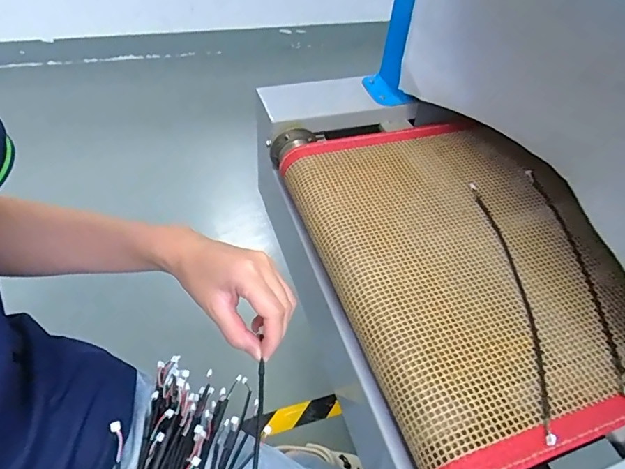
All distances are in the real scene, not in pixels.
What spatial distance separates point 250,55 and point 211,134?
41.1 cm

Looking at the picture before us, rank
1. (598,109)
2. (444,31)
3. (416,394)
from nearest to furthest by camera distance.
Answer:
(598,109)
(416,394)
(444,31)

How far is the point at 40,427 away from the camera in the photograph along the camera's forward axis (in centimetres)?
30.0

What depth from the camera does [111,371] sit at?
1.224 feet

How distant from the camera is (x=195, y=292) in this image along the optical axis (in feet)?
1.082

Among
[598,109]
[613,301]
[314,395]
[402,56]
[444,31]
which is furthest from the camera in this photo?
[314,395]

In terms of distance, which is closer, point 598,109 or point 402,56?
point 598,109

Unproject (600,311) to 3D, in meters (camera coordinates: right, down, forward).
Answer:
(0.272, 0.073, 0.399)

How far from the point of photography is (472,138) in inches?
22.16

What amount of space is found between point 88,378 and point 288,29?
6.202 ft

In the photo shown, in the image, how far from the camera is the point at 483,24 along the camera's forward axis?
1.226 ft

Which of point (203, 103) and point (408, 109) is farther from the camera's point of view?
point (203, 103)

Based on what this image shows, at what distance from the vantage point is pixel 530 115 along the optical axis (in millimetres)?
408

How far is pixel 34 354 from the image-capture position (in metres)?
0.339

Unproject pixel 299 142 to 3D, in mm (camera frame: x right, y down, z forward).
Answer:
(-17, -120, 556)

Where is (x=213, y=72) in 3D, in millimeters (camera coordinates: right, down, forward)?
(-461, -749, 1963)

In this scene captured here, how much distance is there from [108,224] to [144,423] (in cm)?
17.1

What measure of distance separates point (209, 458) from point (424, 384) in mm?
195

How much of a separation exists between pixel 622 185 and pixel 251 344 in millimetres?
363

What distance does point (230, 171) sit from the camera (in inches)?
79.14

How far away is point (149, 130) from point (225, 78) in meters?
0.430

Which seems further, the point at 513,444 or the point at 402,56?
the point at 402,56

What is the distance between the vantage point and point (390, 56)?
61.8 cm
